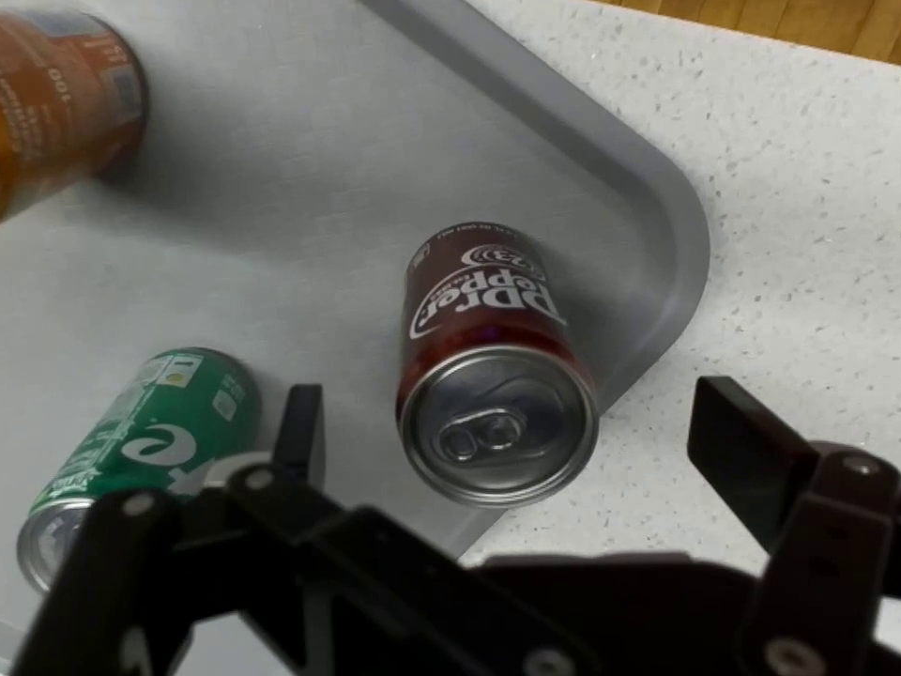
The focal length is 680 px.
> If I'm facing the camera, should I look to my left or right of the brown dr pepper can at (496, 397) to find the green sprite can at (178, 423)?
right
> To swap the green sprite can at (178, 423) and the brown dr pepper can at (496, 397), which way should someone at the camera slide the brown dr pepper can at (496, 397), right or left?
left
